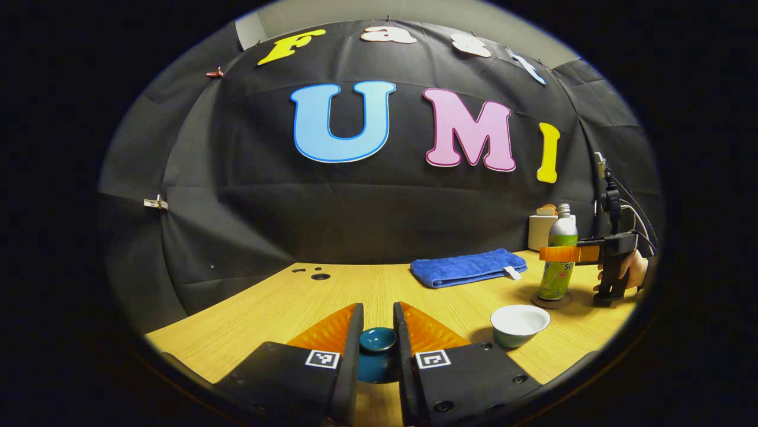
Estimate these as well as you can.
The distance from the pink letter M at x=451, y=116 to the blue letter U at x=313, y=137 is 43.7cm.
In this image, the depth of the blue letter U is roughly 48.7cm.
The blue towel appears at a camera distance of 45.4cm.
